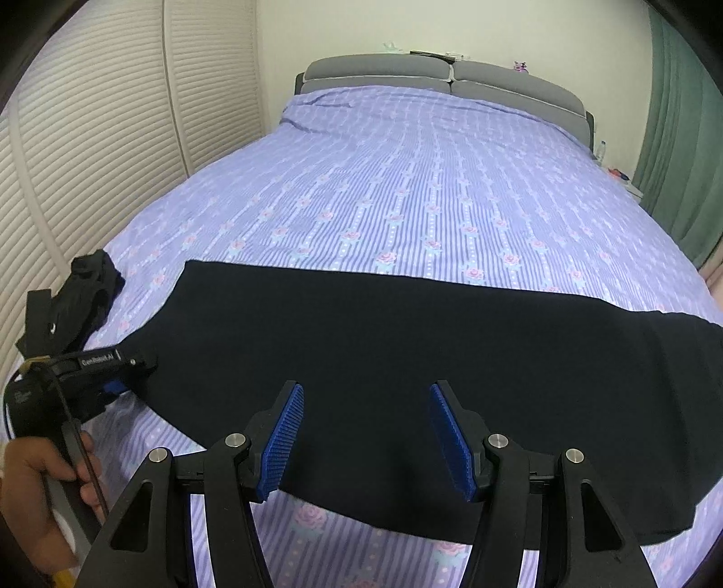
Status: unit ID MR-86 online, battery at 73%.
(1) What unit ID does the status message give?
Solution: MR-86
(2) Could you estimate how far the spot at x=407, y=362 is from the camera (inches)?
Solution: around 8.6 in
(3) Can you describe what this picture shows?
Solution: A bedroom with a large piece of black fabric spread on a bed with a floral striped cover, an open gripper in the foreground, and a hand holding another gripper device at the left.
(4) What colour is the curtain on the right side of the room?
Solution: The curtain is green.
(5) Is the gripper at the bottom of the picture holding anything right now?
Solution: No, its two jaws are open and nothing is held between them.
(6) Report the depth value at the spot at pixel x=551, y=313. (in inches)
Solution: around 9.0 in
